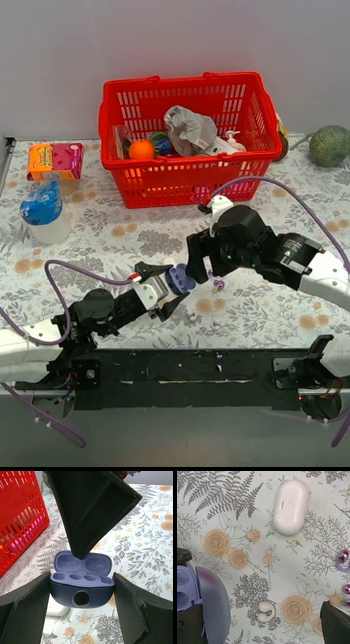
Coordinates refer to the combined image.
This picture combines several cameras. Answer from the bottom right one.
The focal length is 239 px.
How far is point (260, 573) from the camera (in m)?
0.328
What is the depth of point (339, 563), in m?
0.296
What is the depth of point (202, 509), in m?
0.347
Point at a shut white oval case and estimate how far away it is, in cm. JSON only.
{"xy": [289, 506], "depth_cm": 28.7}
